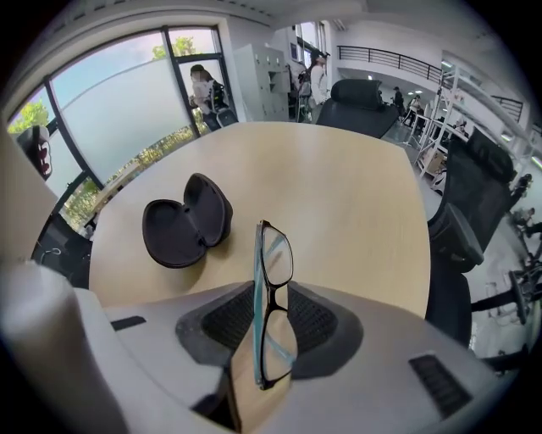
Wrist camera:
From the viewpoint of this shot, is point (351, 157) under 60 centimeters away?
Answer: Yep
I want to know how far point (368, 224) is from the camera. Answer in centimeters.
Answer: 16 centimeters
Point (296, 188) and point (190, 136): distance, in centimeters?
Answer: 247 centimeters
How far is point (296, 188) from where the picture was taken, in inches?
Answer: 9 inches
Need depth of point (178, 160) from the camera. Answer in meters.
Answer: 0.44 meters
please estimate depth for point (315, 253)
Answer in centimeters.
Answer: 15 centimeters
